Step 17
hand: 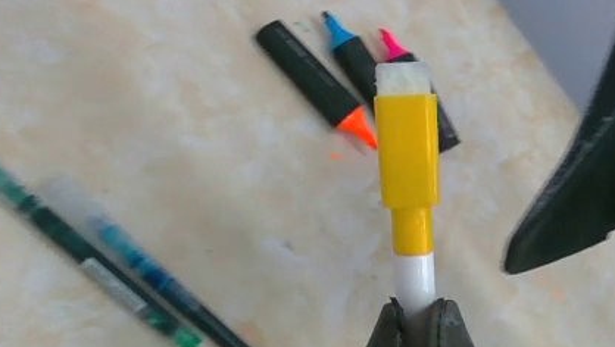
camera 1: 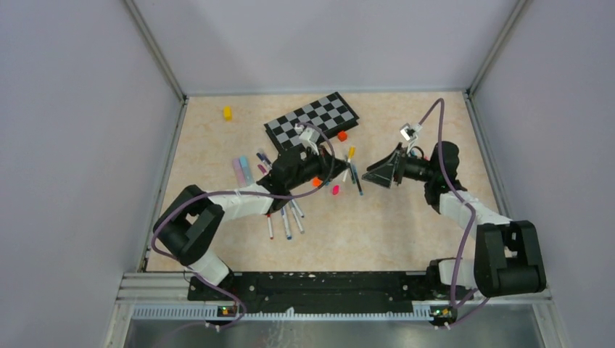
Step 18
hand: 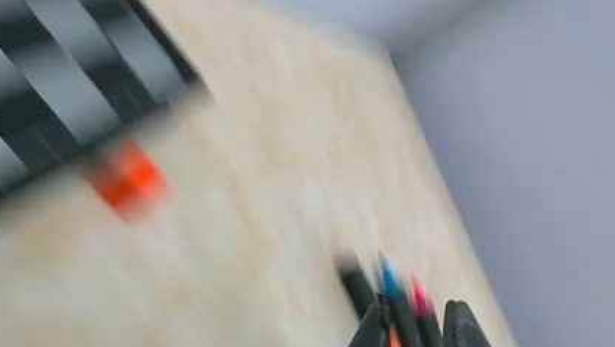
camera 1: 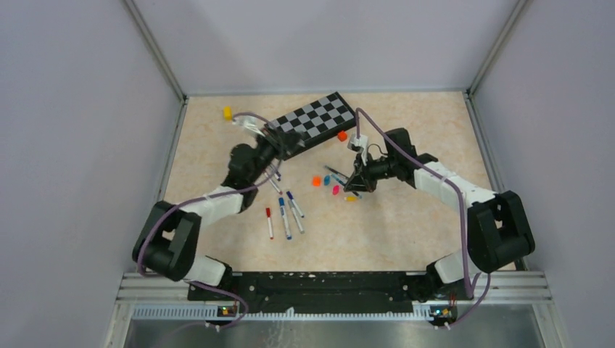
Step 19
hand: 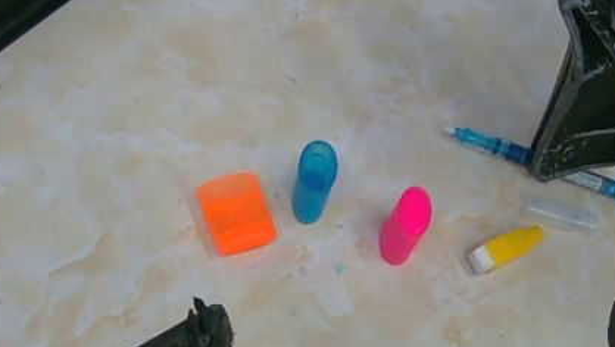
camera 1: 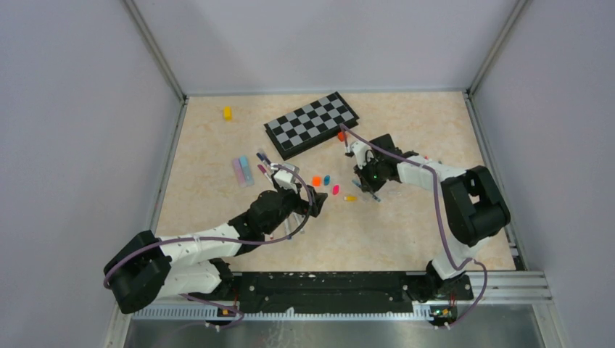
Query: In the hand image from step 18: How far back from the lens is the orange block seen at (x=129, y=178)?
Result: About 0.381 m.
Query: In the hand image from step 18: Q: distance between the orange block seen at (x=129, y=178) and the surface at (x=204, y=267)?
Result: About 0.078 m.
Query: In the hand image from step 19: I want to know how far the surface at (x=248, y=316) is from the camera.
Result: About 0.270 m.
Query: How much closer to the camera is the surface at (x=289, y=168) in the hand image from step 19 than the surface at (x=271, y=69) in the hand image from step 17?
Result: 0.094 m.
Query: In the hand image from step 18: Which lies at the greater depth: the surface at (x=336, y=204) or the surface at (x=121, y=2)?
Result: The surface at (x=336, y=204).
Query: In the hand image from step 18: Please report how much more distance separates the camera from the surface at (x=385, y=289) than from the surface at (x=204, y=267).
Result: About 0.132 m.
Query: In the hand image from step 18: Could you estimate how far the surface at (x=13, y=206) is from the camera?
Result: About 0.350 m.
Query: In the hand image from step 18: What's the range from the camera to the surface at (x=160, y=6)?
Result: About 0.529 m.
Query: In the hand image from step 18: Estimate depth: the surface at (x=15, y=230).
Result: About 0.342 m.
